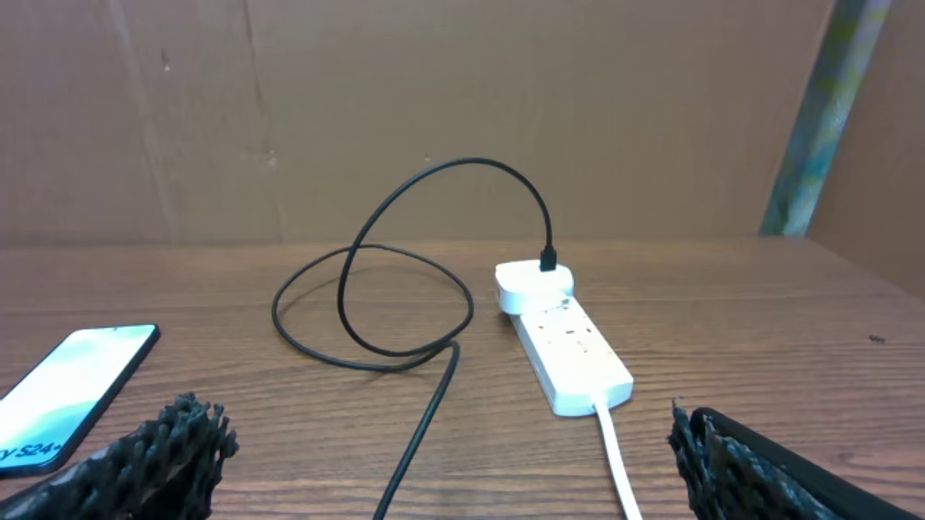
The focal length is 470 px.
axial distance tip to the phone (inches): 7.4
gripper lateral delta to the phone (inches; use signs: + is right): -11.6
